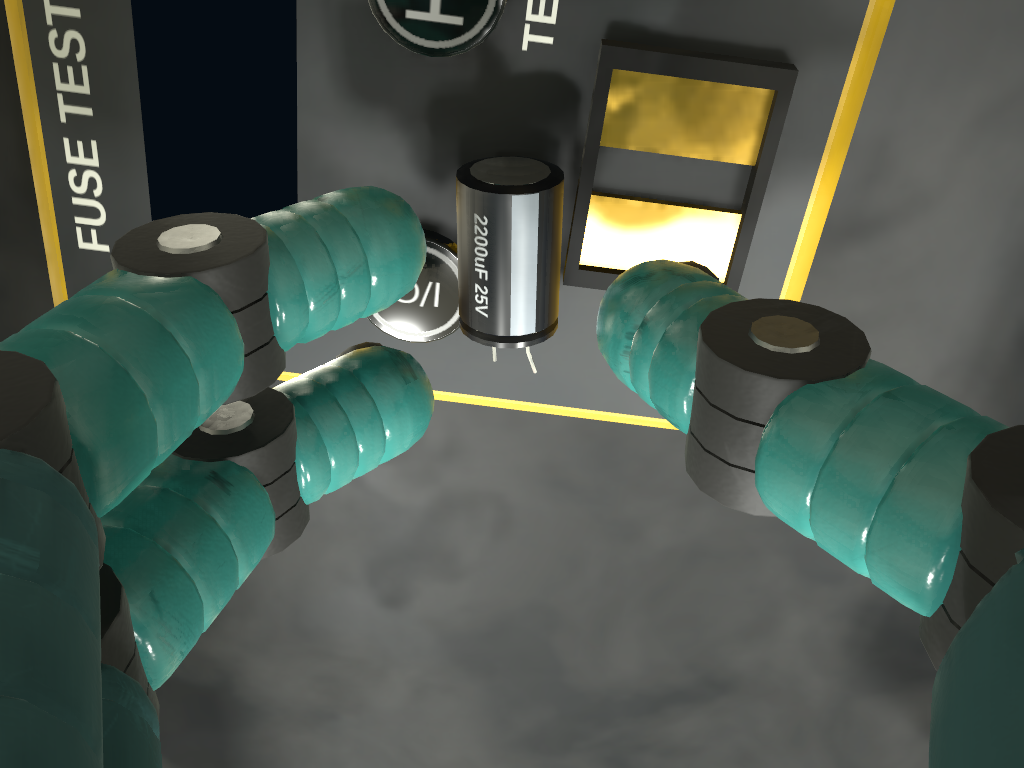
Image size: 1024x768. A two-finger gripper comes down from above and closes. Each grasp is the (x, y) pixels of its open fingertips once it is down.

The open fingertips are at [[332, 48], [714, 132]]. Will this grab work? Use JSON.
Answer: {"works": false, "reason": "slips"}

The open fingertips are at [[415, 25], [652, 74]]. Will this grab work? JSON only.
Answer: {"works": false, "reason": "misses"}

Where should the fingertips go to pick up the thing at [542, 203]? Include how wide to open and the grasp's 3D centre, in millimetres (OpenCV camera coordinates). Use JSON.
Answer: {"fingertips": [[387, 236], [636, 244]], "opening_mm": 39, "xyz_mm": [0, -23, 151]}

